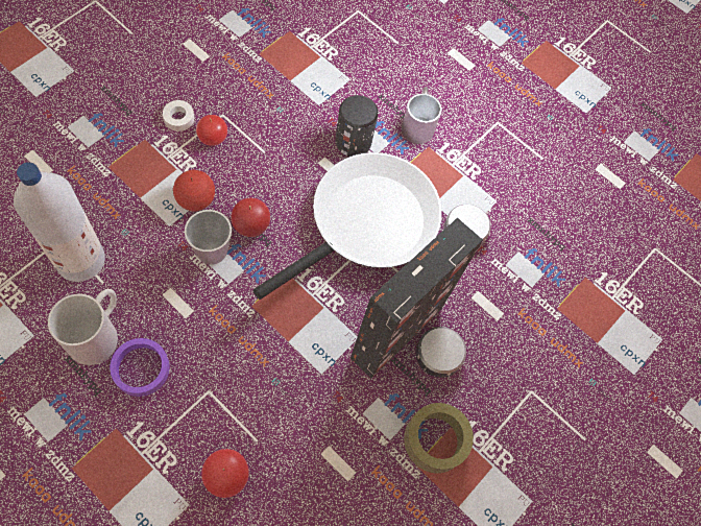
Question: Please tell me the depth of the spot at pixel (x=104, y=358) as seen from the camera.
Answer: 1.25 metres.

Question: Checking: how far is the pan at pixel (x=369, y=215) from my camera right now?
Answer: 1.42 metres.

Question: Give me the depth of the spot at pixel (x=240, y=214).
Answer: 1.33 metres.

